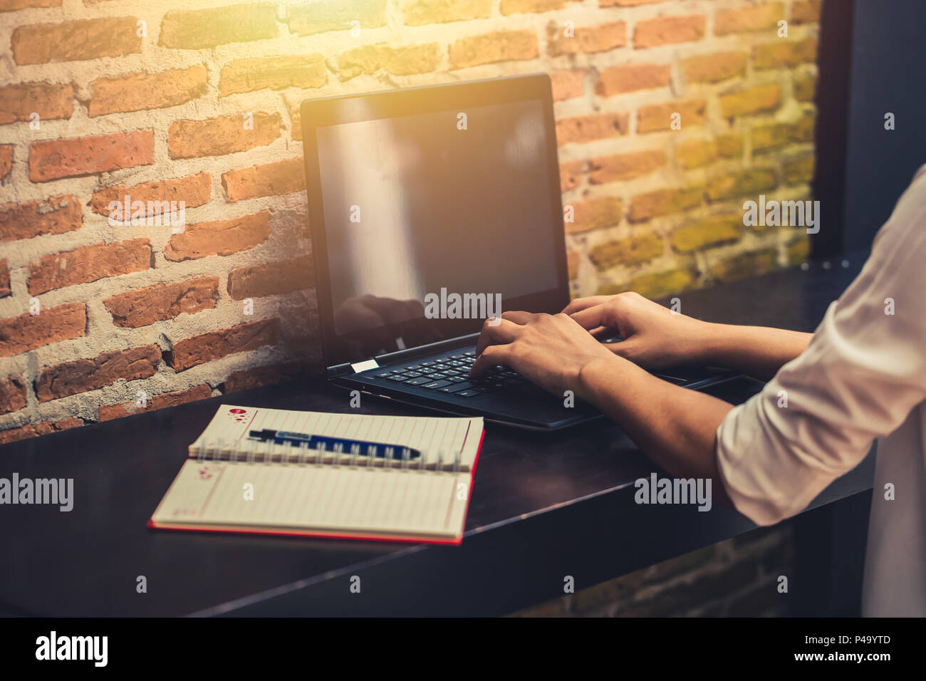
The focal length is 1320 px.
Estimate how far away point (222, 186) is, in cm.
116.2
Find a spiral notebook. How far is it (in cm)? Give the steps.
Position in the image: (326, 477)
Opposite edges: (170, 486), (473, 474)
Apparent span = sqrt((473 - 170)^2 + (486 - 474)^2) = 303 px
Real span: about 20.9 cm
Distance = focal length * real span / apparent span = 1320 * 20.9 / 303 = 91.0 cm
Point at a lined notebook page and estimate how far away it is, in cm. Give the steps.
Position in the image: (318, 498)
Opposite edges: (166, 495), (466, 503)
Apparent span = sqrt((466 - 166)^2 + (503 - 495)^2) = 300 px
Real span: about 20.3 cm
Distance = focal length * real span / apparent span = 1320 * 20.3 / 300 = 89.3 cm
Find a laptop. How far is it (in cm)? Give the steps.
Position in the image: (441, 241)
Opposite edges: (407, 89), (478, 415)
Apparent span = sqrt((478 - 407)^2 + (415 - 89)^2) = 334 px
Real span: about 29.5 cm
Distance = focal length * real span / apparent span = 1320 * 29.5 / 334 = 116.6 cm
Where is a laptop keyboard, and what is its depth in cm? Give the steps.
Position in the image: (453, 376)
Opposite edges: (373, 372), (523, 380)
Apparent span = sqrt((523 - 373)^2 + (380 - 372)^2) = 150 px
Real span: about 12.6 cm
Distance = focal length * real span / apparent span = 1320 * 12.6 / 150 = 110.9 cm
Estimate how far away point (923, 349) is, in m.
0.807
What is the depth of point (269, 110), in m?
1.176
